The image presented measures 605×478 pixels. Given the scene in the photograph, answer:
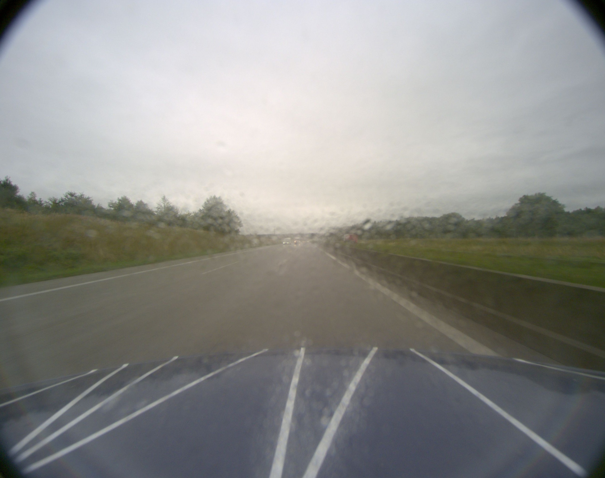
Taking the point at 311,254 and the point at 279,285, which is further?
the point at 311,254

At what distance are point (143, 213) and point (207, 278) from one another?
5301 centimetres

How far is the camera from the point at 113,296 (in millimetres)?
6847

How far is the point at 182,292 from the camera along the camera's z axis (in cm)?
705

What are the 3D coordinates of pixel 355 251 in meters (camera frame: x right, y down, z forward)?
(3.19, 0.63, 13.19)

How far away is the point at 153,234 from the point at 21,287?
22.4 metres

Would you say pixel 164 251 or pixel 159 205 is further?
pixel 159 205

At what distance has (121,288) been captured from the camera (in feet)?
26.5

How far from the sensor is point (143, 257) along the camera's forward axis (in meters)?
20.2

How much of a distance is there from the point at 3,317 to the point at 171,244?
23.3 meters

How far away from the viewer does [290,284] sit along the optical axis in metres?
7.81

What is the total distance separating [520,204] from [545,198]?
2.90m

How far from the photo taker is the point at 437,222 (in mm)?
58474

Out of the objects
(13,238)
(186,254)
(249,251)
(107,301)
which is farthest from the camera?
(249,251)

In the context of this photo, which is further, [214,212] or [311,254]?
[214,212]

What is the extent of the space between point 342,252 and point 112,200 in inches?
2132

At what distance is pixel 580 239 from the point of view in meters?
23.6

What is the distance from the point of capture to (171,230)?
34.6 meters

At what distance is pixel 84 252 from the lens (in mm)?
15668

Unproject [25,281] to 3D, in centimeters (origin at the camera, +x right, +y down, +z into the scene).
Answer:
(-1211, 173, 925)

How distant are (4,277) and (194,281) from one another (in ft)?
34.3

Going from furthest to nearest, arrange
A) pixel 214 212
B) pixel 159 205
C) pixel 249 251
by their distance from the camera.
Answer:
pixel 159 205 → pixel 214 212 → pixel 249 251

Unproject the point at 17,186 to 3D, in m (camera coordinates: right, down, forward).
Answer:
(-53.73, -10.25, 39.87)
